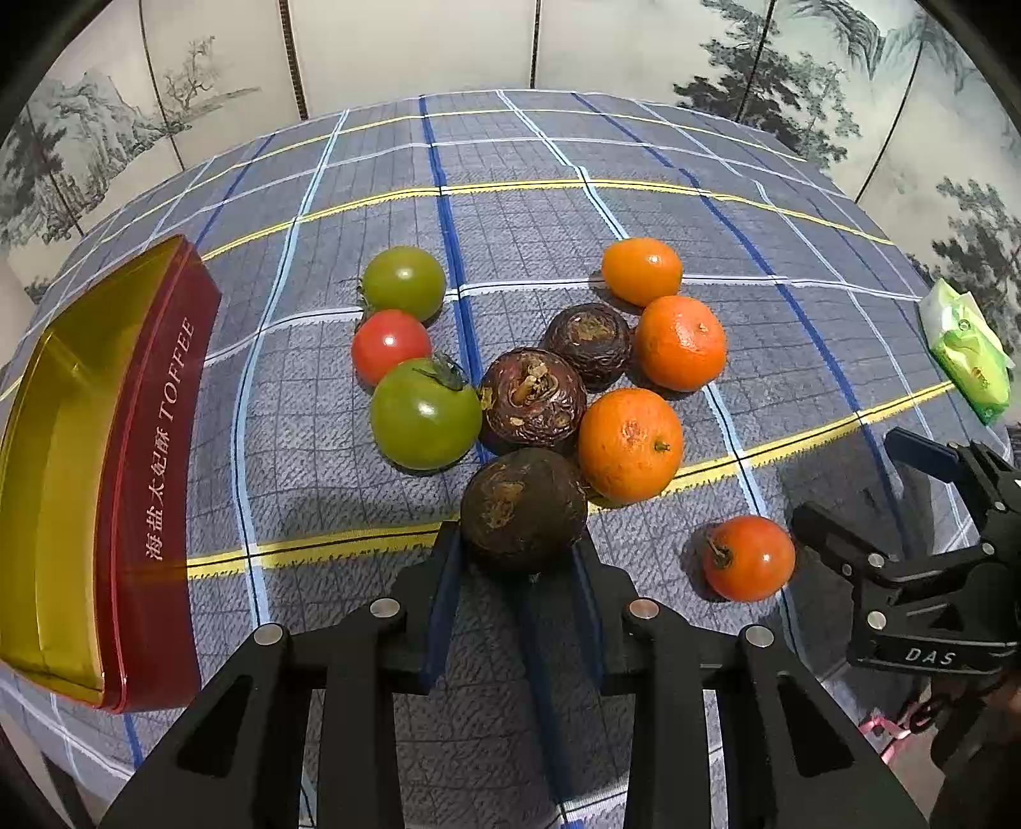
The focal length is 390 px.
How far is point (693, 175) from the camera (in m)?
0.28
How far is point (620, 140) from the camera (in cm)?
30.2
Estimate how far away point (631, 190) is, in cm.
24.3
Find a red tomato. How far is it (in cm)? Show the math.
Position in the image: (391, 342)
Edge pixels: (352, 364), (421, 323)
Apparent size = √((421 - 352)² + (364 - 323)²) = 80 px
Physical size ≈ 3.0 cm
Distance = focal length × physical size / apparent size = 390 × 3.0 / 80 = 14.6 cm
